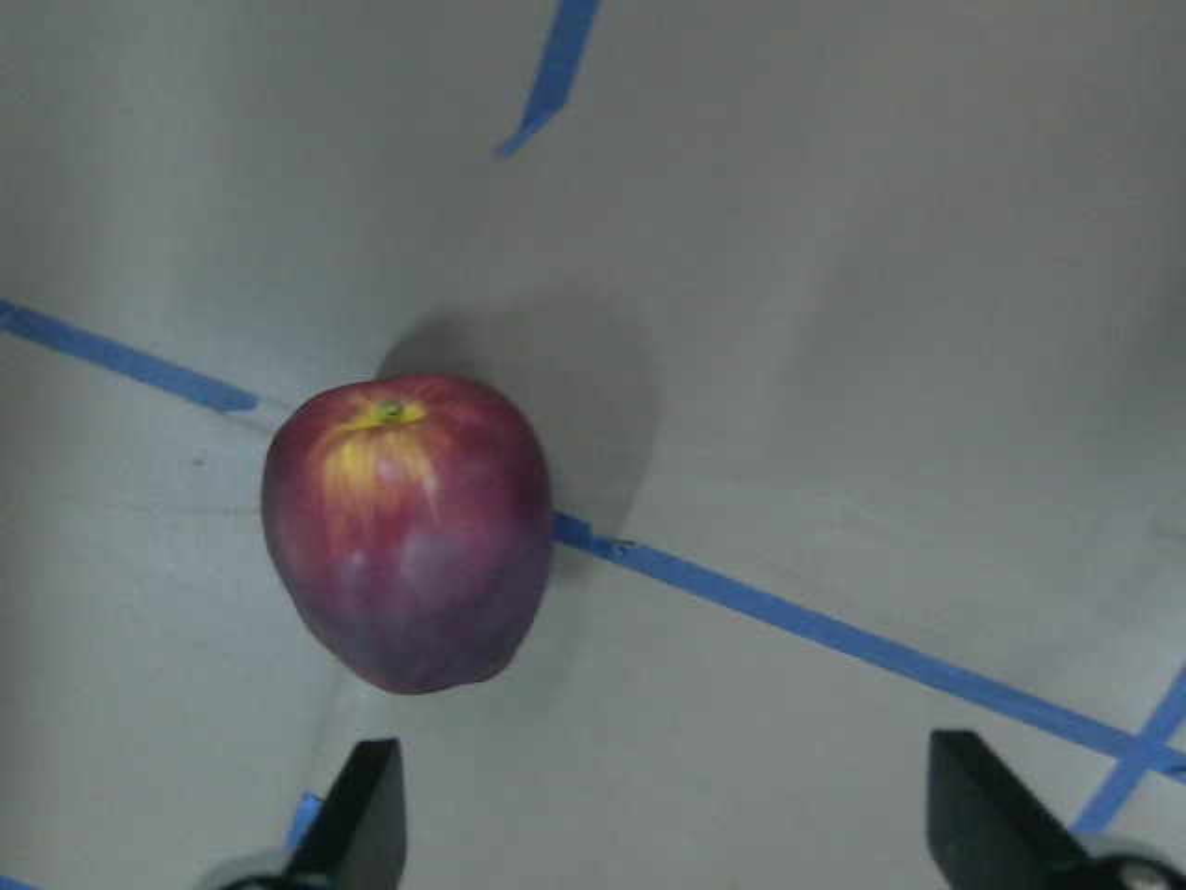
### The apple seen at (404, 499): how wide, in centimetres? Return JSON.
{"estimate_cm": 7.3}

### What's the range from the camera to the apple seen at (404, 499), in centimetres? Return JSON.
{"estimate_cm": 21.0}

